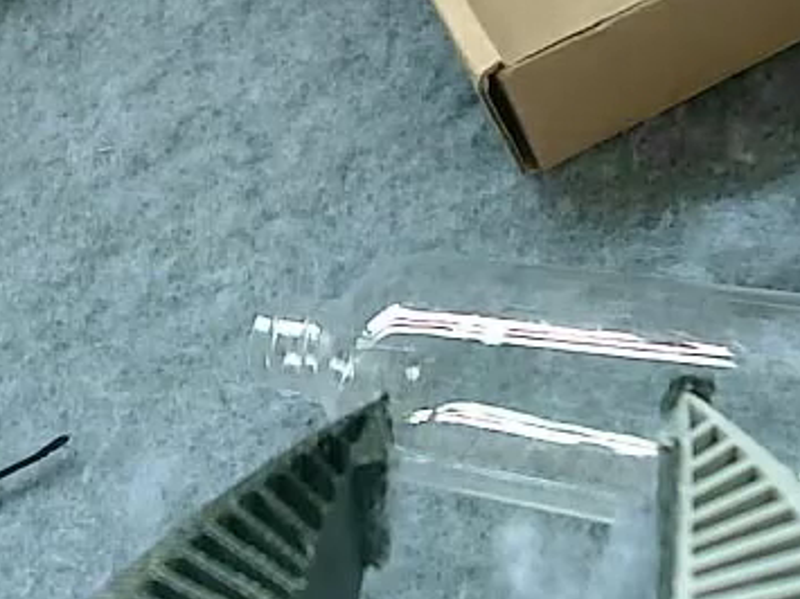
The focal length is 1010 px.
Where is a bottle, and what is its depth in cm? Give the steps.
Location: (523, 374)
Edges: (562, 511), (596, 272)
Size in pixels = sqrt((596 - 562)**2 + (511 - 272)**2) = 241 px
Actual size ~ 4.6 cm
Distance = focal length * actual size / size in pixels = 1010 * 4.6 / 241 = 19.3 cm
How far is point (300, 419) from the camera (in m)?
0.210
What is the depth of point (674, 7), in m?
0.169
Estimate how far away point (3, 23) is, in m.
0.272
